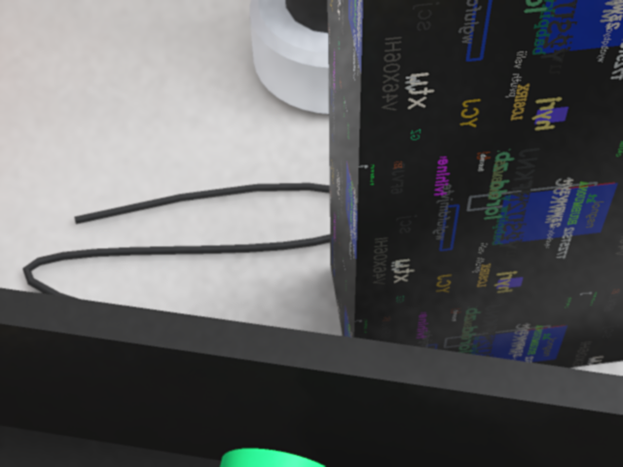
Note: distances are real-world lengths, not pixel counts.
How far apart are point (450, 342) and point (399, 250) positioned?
5.9cm

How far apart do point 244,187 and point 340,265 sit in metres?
0.081

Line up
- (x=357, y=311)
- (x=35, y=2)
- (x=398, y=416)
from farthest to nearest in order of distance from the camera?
(x=35, y=2), (x=357, y=311), (x=398, y=416)

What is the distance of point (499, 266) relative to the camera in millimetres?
294

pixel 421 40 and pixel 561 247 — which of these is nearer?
pixel 421 40

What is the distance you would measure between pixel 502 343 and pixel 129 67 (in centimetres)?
21.9

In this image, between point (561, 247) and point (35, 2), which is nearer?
point (561, 247)

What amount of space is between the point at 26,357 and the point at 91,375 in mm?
20

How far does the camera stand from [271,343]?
275 millimetres

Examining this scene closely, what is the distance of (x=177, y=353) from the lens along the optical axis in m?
0.277

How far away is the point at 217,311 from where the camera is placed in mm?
371

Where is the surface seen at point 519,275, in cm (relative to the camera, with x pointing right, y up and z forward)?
(6.3, -1.3, 30.0)

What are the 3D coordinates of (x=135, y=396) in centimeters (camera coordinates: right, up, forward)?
(-5.4, -5.0, 30.4)

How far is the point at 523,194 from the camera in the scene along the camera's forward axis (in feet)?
0.878

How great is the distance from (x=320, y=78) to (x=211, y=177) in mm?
61

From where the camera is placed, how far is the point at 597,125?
249mm

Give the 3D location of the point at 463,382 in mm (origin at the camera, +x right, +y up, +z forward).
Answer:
(41, -40, 267)

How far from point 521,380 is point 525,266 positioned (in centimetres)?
4.2

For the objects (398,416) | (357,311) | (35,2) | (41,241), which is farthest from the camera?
(35,2)

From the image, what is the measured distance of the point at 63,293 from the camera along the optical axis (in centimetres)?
37.7

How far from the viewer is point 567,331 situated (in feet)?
1.086

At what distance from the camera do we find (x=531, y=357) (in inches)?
13.49
